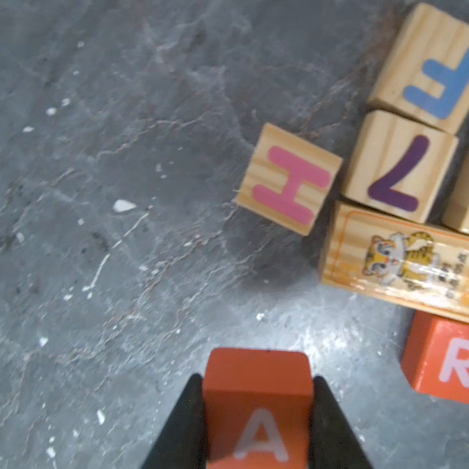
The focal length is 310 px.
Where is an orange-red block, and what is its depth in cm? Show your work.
Pixel: (456, 354)
Edges: (444, 398), (463, 323)
Size in the image = sqrt((463 - 444)^2 + (398 - 323)^2) = 77 px
Physical size ≈ 2.9 cm
Distance from the camera = focal length * physical size / size in the image = 310 * 2.9 / 77 = 11.7 cm
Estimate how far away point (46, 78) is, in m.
0.13
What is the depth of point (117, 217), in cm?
13.4
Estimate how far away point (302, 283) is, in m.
0.13
